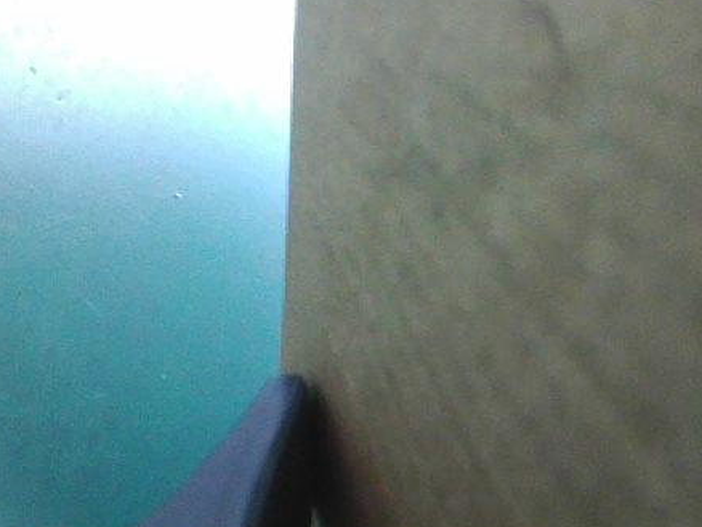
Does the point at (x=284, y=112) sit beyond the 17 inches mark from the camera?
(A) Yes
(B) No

(B) No

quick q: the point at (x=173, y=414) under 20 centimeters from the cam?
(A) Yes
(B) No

(B) No

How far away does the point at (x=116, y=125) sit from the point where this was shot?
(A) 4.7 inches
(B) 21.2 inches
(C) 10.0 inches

(C) 10.0 inches

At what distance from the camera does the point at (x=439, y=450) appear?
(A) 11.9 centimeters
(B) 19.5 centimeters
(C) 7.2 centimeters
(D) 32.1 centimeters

(C) 7.2 centimeters

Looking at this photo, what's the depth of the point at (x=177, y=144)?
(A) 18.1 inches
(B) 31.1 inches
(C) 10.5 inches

(C) 10.5 inches

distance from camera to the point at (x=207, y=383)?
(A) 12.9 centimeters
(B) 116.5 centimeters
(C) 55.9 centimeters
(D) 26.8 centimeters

(D) 26.8 centimeters

